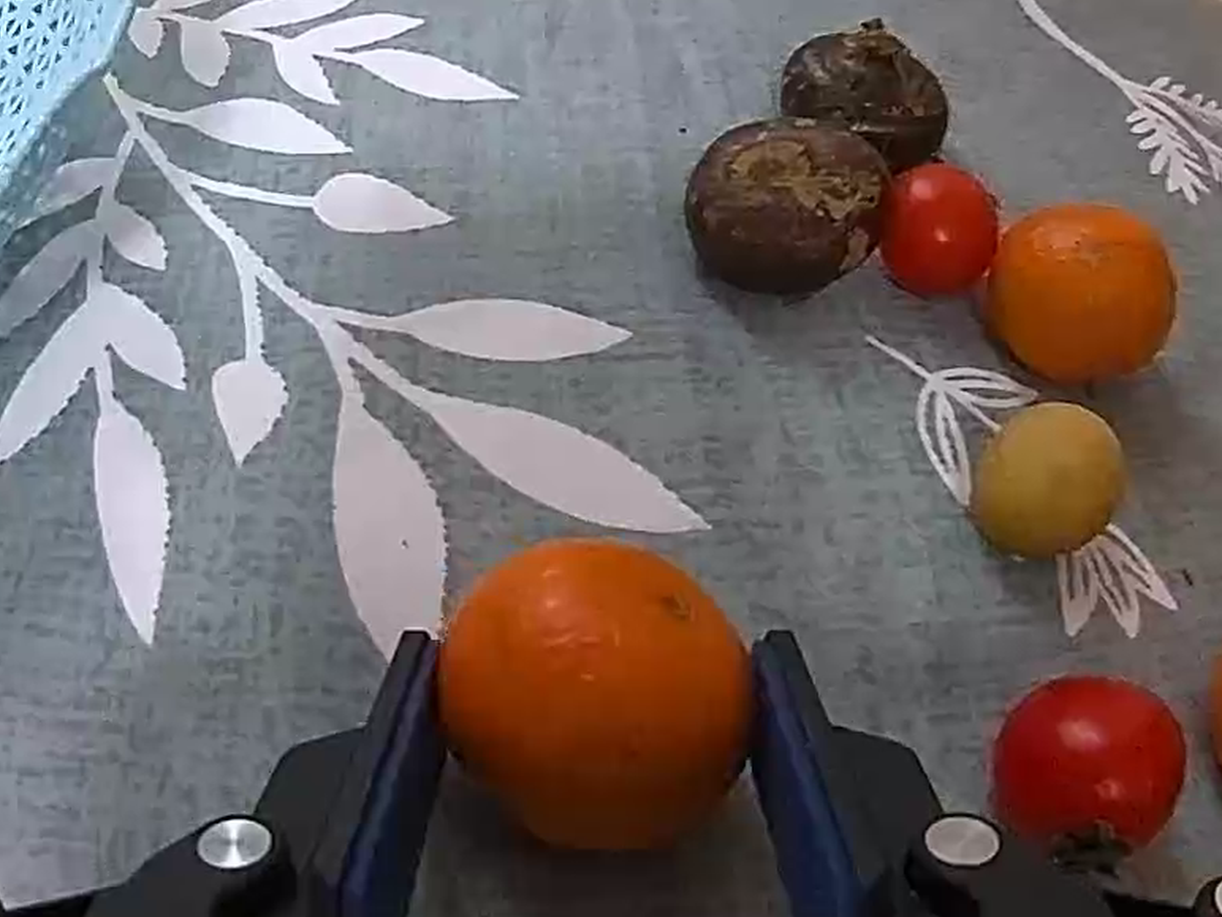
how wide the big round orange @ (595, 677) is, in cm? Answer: 3.9 cm.
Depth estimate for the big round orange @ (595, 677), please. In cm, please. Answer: 10.4 cm.
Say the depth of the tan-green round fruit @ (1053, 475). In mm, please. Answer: 147 mm.
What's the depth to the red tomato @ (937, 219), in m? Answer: 0.185 m.
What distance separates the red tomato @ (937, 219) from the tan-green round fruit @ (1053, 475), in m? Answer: 0.062 m.
